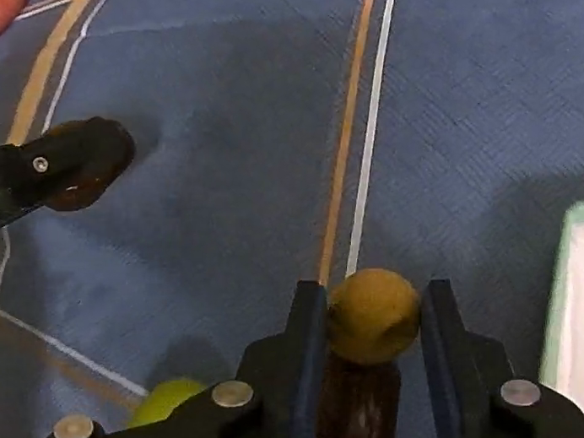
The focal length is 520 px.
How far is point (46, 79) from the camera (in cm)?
28.5
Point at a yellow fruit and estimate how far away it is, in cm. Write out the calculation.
Pixel: (371, 316)
Edges: (374, 268), (374, 365)
Size in pixels = 365 - 268 = 97 px
True size ≈ 2.4 cm
Depth = focal length × true size / size in pixels = 520 × 2.4 / 97 = 12.9 cm
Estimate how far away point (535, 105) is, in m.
0.175
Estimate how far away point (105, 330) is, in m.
0.194
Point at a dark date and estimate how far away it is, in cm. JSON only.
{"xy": [360, 436], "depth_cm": 13.0}
